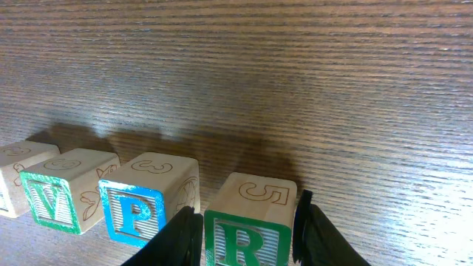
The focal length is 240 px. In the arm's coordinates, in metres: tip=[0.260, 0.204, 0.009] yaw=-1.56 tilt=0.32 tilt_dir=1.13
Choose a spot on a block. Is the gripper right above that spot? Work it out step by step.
Block: at (60, 180)
Spot straight below the gripper: (246, 194)
Error right in the image ≈ -0.076 m
Error up in the image ≈ 0.011 m
Image right, in the arm's axes = (cos(yaw), sin(yaw)) = (cos(-1.56), sin(-1.56)) = (0.011, -1.000)
Image up, in the arm's axes = (-sin(yaw), cos(yaw)) = (1.000, 0.011)
Move = error right * image right + error up * image up = -0.076 * (0.011, -1.000) + 0.011 * (1.000, 0.011) = (0.010, 0.076) m
Target = tip + move = (0.260, 0.204) + (0.010, 0.076) = (0.270, 0.280) m
Distance to move = sqrt(0.010^2 + 0.076^2) = 0.077 m
Lined up (within 0.02 m)? 0.077 >= 0.02, so no
